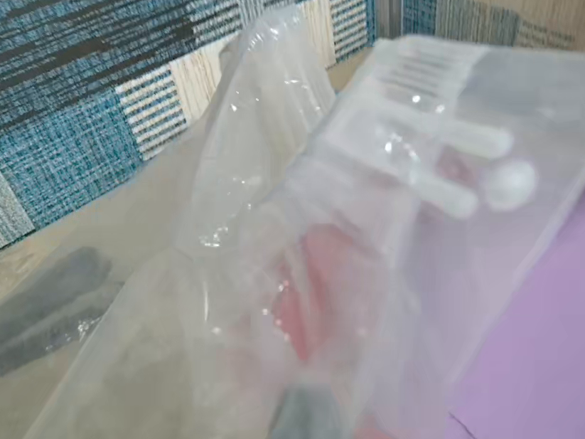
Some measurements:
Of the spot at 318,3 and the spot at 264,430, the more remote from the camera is the spot at 318,3.
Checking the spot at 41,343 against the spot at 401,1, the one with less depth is the spot at 41,343.
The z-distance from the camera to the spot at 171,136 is 24 inches.
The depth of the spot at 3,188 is 21 inches.
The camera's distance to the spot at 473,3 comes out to 24 inches.
